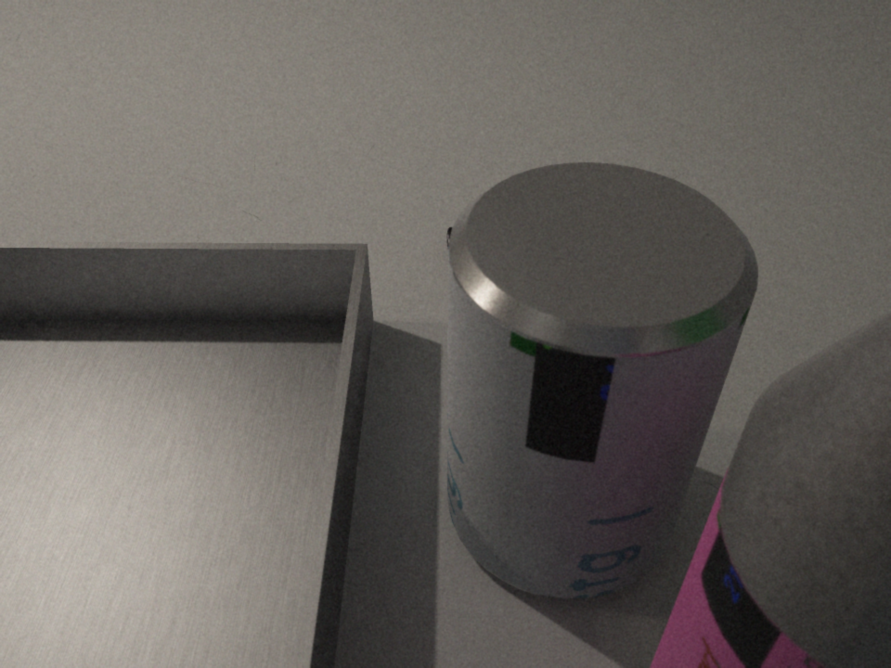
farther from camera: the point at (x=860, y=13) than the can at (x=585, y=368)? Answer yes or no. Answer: Yes
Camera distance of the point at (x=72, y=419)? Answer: Around 29.0 centimetres
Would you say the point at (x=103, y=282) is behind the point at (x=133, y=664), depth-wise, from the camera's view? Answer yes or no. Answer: Yes
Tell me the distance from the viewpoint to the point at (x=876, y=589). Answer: Around 11.0 centimetres
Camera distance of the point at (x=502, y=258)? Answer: Around 18.5 centimetres
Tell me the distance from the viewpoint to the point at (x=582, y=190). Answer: Around 20.6 centimetres
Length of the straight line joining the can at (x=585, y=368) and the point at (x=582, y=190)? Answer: Around 5.6 centimetres
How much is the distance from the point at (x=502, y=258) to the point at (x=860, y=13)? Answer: Around 52.8 centimetres
